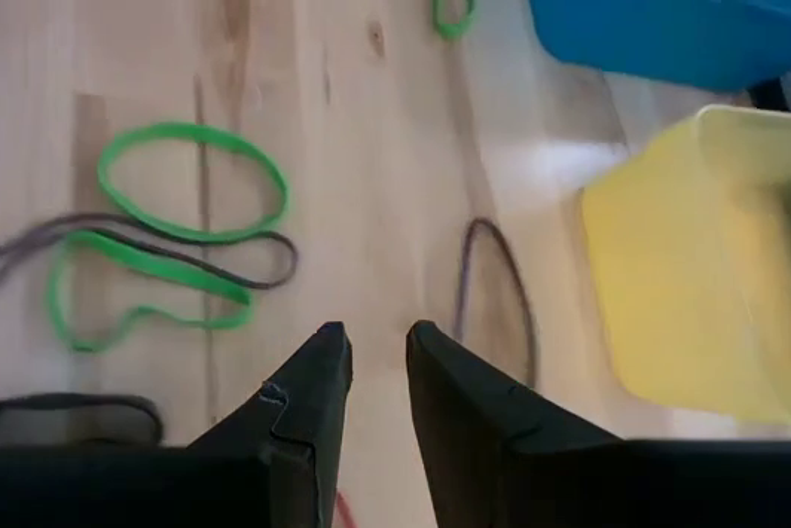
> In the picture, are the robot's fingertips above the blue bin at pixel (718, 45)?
no
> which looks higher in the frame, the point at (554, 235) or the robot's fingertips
the point at (554, 235)
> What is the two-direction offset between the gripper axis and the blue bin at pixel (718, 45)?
0.191 m to the right, 0.075 m up
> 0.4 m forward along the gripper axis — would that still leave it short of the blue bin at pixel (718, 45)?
no
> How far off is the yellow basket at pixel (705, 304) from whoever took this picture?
0.182 m
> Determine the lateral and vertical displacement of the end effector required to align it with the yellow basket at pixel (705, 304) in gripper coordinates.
0.129 m to the right, 0.023 m down
